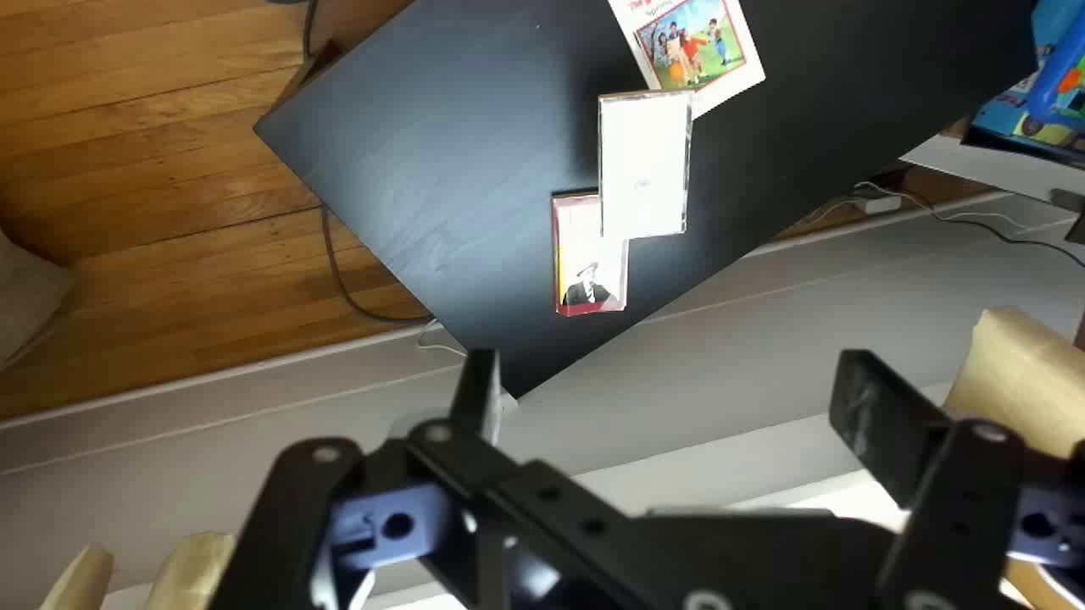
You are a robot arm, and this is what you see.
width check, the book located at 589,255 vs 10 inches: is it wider no
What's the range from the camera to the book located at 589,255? That's 881 millimetres.
